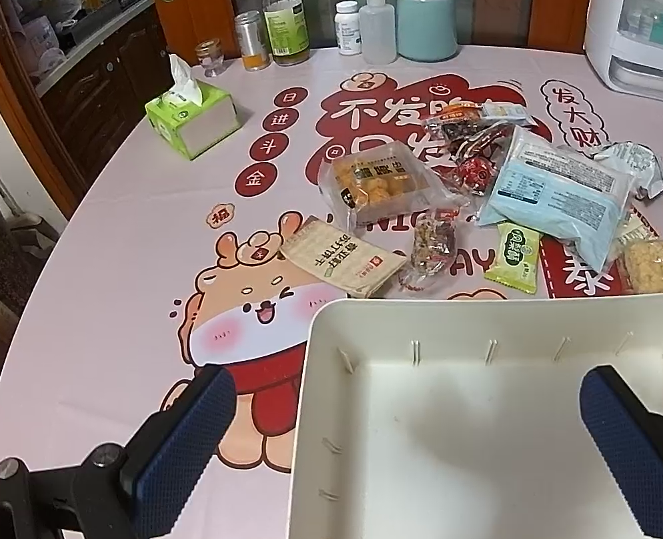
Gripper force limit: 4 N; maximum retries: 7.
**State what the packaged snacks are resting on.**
The packaged snacks are on a table with a pink printed cover.

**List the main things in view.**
Packaged snacks, tissues, bottles, a can, a jar, a white tray, a table

**Which is at less depth: the empty white tray near x=513, y=317 or the beige packet near x=343, y=261?**
empty white tray

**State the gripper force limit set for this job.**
4 N

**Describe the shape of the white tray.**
Rectangular with rounded corners

**From this vantage point, how far off is the teal canister near x=427, y=21 (meters)? A rough figure will do. Number only.**
0.57

**Identify whichever of the point near x=515, y=257 and pixel x=87, y=42 lies farther from the camera.**
pixel x=87, y=42

